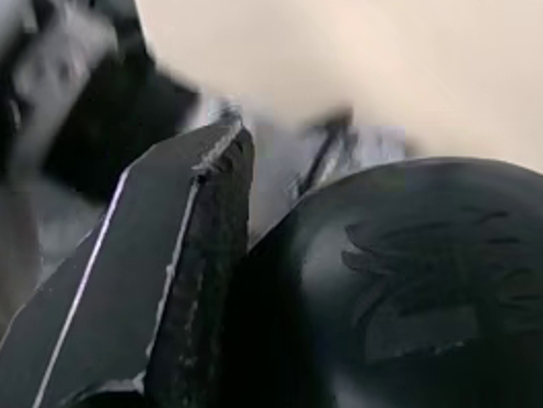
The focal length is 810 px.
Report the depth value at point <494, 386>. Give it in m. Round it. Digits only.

0.07

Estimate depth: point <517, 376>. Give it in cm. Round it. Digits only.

7

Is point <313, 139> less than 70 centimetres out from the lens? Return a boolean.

true

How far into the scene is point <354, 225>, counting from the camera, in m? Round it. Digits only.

0.08

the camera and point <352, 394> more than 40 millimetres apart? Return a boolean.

true

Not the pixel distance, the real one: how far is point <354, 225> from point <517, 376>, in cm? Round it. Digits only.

2

